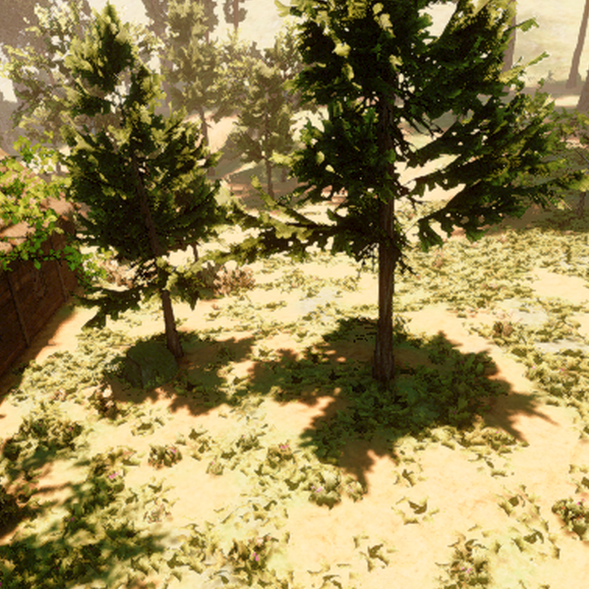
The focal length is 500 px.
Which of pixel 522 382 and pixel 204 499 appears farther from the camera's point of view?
pixel 522 382

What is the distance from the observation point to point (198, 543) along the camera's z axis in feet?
29.2

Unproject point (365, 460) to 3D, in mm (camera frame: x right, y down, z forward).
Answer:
(1433, 3532, 10674)

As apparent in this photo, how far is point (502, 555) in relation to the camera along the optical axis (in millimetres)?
8632

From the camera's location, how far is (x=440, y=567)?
27.6ft

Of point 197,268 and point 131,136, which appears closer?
point 131,136

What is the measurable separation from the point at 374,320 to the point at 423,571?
810cm

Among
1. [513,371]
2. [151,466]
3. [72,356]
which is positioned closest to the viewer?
[151,466]

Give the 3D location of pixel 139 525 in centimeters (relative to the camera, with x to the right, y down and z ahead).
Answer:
(-307, 457, 928)

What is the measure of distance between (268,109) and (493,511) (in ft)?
95.6

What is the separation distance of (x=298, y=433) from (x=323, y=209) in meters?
22.6

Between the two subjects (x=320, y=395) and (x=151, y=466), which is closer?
(x=151, y=466)

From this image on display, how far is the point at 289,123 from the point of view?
3274cm

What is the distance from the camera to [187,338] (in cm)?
1551

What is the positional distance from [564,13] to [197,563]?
82845 millimetres

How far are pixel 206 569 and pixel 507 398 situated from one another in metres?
7.70

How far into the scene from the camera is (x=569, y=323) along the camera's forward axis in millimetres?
15266

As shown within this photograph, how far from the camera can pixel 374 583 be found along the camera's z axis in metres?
8.27

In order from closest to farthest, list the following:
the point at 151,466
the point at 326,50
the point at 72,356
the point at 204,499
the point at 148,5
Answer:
1. the point at 326,50
2. the point at 204,499
3. the point at 151,466
4. the point at 72,356
5. the point at 148,5

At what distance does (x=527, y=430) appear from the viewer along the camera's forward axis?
36.8 ft

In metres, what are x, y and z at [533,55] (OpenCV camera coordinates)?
(26.92, -27.34, 63.32)

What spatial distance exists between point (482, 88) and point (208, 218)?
651cm

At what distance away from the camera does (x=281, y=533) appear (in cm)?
913
